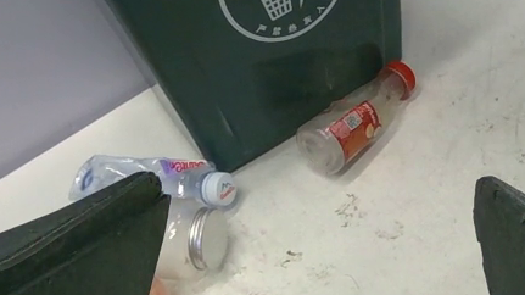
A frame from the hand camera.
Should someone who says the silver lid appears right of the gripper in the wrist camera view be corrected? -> Yes
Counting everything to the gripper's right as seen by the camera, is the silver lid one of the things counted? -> No
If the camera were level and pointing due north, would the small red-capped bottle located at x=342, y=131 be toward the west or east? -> East
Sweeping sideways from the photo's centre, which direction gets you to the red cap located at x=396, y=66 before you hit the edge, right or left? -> Right
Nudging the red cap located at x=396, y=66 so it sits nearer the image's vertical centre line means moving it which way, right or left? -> Left
